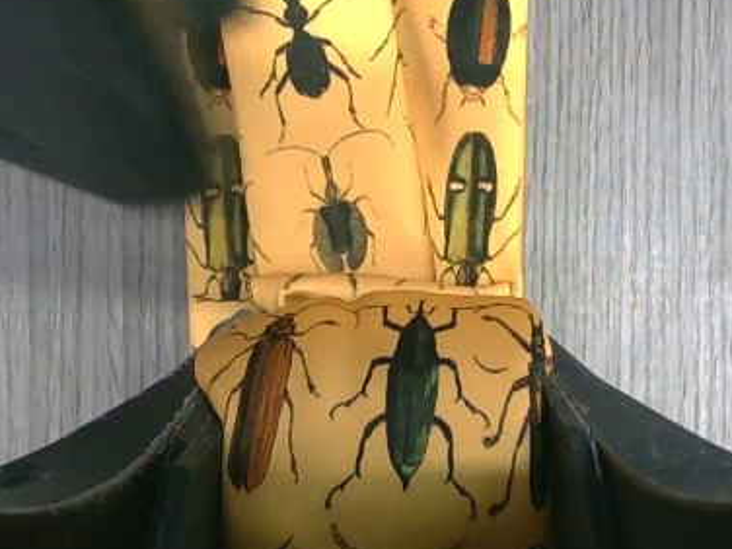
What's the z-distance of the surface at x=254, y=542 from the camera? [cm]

Around 9.6cm.

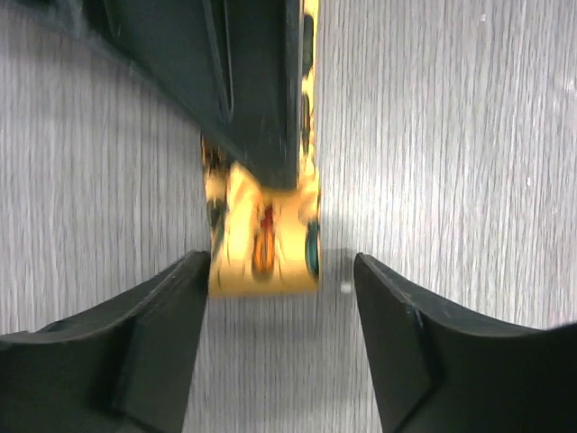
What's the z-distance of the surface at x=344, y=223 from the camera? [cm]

Around 15.6cm.

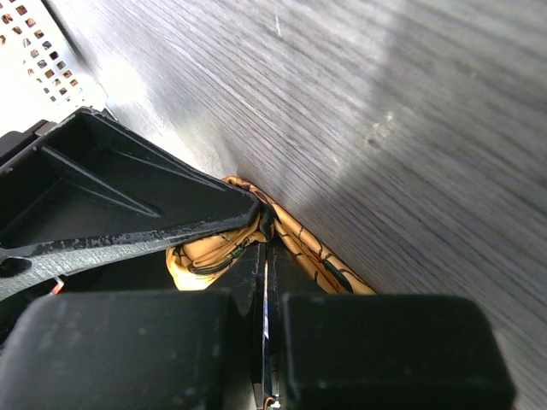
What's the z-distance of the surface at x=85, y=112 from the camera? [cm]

Around 13.2cm.

